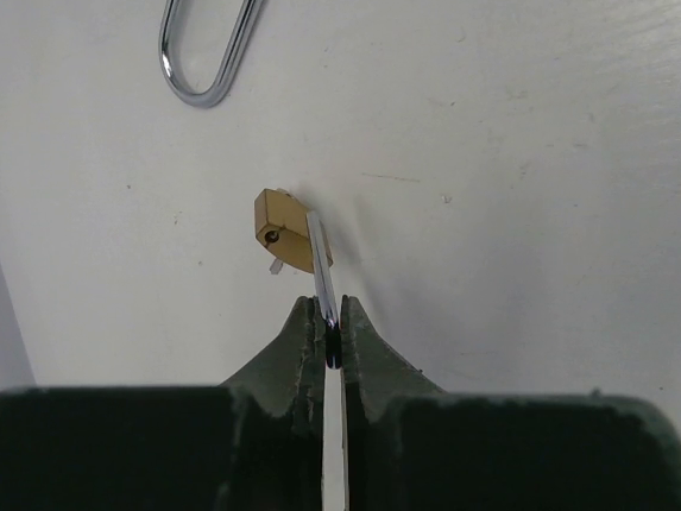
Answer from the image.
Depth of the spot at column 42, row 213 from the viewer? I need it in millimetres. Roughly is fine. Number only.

347

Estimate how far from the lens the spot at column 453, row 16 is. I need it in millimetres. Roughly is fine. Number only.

142

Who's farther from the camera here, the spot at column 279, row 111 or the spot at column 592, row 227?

spot at column 279, row 111

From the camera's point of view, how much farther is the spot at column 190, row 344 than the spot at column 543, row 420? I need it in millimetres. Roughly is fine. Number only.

240

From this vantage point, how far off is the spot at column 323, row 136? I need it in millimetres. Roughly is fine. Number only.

181

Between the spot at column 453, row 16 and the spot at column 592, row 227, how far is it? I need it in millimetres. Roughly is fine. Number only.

76

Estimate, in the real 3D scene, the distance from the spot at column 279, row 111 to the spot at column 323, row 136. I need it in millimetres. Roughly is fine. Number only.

24

